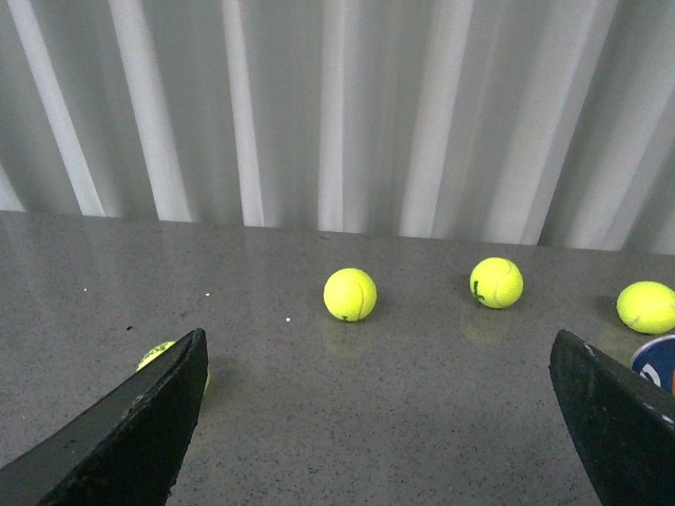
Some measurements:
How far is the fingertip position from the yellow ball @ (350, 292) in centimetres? 41.4
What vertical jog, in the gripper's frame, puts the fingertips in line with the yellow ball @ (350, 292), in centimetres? 22.3 down
